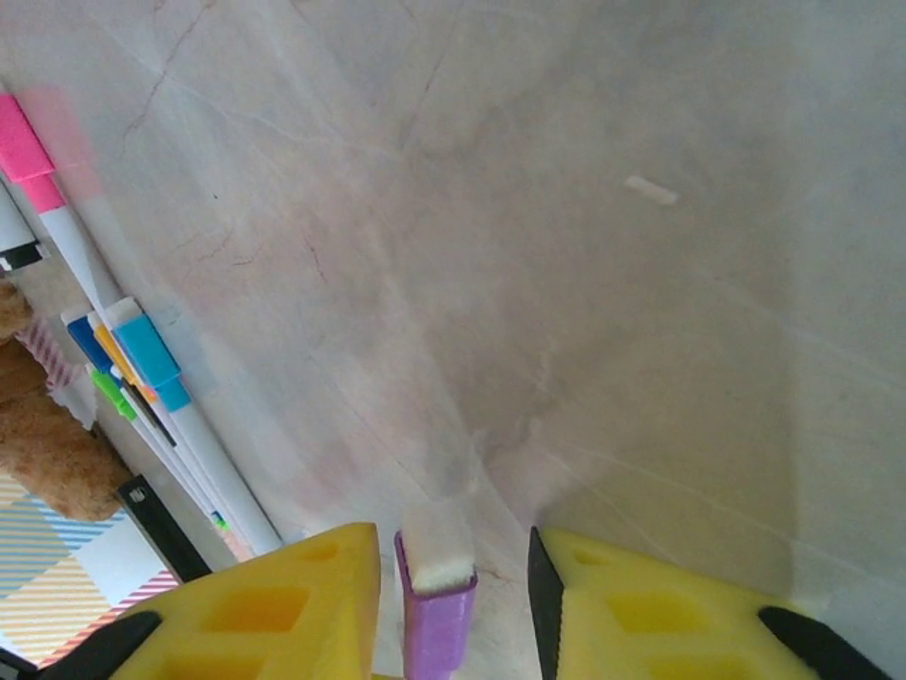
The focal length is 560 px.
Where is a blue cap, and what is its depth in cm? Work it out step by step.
Pixel: (139, 340)
Edge pixels: (128, 321), (181, 407)
Size in the image = √((181 − 128)² + (407 − 321)²) = 101 px
Actual size ≈ 3.5 cm
Distance from the camera = focal length × actual size / size in the image = 560 × 3.5 / 101 = 19.4 cm
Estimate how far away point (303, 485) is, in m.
0.165
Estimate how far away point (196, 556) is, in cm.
43.2
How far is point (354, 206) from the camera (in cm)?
8.2
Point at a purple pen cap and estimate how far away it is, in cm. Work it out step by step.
Pixel: (439, 616)
Edge pixels: (405, 607), (473, 602)
Size in the image = √((473 − 405)² + (607 − 602)²) = 68 px
Actual size ≈ 1.0 cm
Distance from the camera = focal length × actual size / size in the image = 560 × 1.0 / 68 = 8.2 cm
